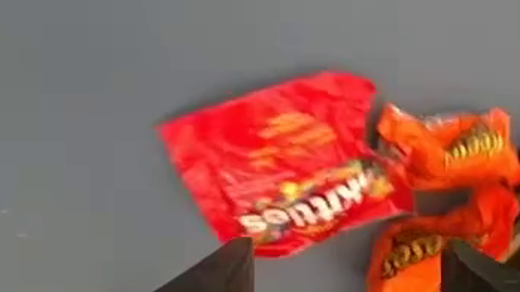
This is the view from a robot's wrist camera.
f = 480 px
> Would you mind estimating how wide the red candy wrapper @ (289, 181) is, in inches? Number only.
2.6
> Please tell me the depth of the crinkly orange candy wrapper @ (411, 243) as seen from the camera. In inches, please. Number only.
7.8
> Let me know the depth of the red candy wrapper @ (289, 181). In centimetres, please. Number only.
17.3
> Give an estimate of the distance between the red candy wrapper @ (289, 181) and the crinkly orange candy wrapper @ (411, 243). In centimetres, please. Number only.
6.1
